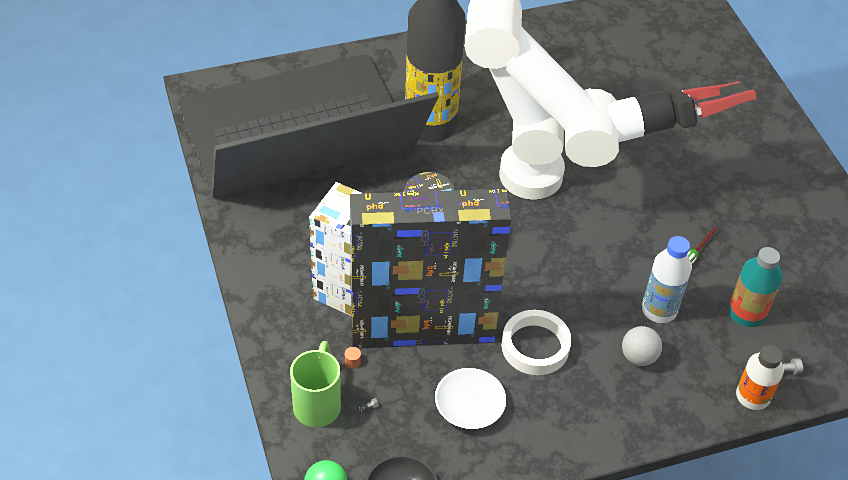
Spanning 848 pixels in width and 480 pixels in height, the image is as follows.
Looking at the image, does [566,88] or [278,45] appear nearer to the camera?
[566,88]

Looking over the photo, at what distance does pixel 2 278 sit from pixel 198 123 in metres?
0.848

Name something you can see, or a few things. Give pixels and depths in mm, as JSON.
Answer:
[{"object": "mug", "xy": [316, 377], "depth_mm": 1796}]

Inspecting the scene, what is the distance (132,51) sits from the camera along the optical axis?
3182mm

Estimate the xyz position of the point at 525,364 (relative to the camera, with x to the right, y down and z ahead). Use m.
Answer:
(0.144, 0.177, 1.830)

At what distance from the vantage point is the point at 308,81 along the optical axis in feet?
7.181

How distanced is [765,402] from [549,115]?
0.529 metres

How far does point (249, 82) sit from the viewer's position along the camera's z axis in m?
2.182

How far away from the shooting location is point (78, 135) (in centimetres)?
299.7

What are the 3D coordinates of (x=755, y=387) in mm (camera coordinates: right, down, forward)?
(458, 204, 1783)

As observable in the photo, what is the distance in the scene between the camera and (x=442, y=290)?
5.801ft

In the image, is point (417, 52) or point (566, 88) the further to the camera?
point (417, 52)

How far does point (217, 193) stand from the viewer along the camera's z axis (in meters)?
2.012

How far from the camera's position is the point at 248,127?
211.5 cm

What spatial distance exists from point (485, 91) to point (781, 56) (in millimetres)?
1338

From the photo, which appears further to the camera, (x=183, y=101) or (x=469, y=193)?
(x=183, y=101)

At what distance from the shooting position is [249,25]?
3258mm

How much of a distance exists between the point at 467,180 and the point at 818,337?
0.591m
